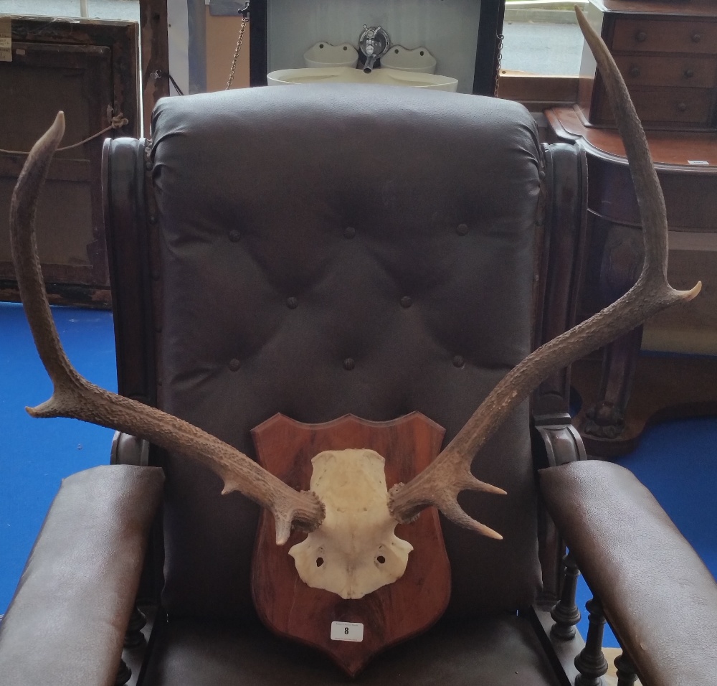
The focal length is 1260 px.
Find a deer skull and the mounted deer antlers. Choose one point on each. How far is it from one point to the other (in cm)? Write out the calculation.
Deer skull: pixel (350, 527), depth: about 154.9 cm
Mounted deer antlers: pixel (452, 458), depth: about 150.9 cm
Difference across the image: about 15.1 cm
Depth difference = 154.9 - 150.9 = 4.0 cm
Straight-line distance = sqrt(difference across the image^2 + depth difference^2) = sqrt(15.1^2 + 4.0^2) = 15.6 cm
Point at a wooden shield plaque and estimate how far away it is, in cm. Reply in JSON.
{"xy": [325, 605], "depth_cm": 164.1}
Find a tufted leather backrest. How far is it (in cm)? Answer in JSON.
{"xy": [344, 301], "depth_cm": 171.2}
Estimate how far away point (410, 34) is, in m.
2.378
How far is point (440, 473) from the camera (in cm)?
150.3
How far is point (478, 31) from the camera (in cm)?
236.6
